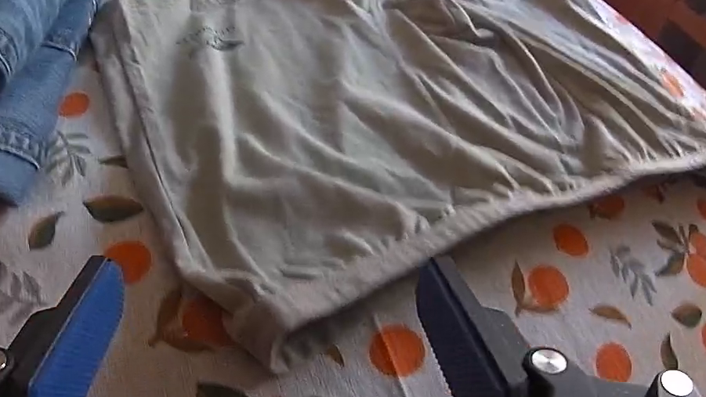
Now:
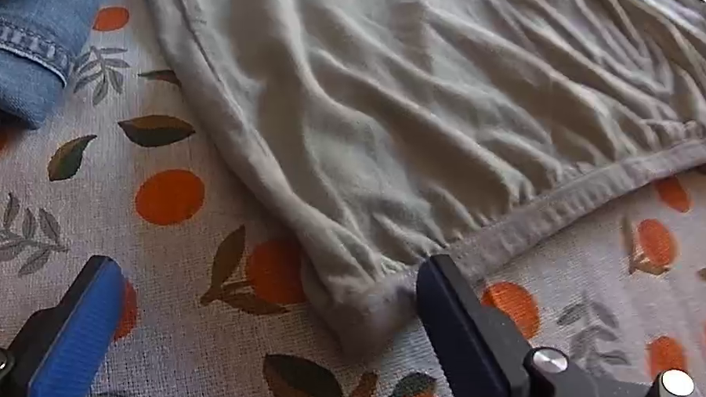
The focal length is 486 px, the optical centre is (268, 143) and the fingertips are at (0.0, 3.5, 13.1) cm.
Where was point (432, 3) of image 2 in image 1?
[350, 81]
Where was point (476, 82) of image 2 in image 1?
[382, 155]
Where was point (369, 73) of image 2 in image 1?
[287, 155]
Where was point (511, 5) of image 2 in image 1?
[426, 74]
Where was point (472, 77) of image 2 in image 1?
[378, 150]
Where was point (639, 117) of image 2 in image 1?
[540, 173]
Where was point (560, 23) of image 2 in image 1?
[473, 87]
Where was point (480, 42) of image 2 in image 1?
[389, 117]
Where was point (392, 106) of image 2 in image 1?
[305, 185]
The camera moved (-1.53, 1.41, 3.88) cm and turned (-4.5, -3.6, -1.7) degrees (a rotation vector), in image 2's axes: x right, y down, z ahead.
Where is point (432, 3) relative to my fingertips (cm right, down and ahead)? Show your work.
In image 1: (350, 81)
Lens distortion: too large to triangulate
Depth by eye ≈ 20.9 cm
Right of the camera ≈ 7.6 cm
Down from the camera ≈ -6.5 cm
From the fingertips = (right, down, depth) − fingertips = (7.6, -6.5, 20.9) − (0.0, 3.5, 13.1) = (7.6, -10.0, 7.8) cm
Is that point where the fingertips would close? no
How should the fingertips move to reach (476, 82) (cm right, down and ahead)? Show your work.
In image 1: (382, 155)
Lens distortion: too large to triangulate
Depth by eye ≈ 17.6 cm
Right of the camera ≈ 8.1 cm
Down from the camera ≈ -2.4 cm
From the fingertips = (right, down, depth) − fingertips = (8.1, -2.4, 17.6) − (0.0, 3.5, 13.1) = (8.1, -5.9, 4.5) cm
Is that point where the fingertips would close? no
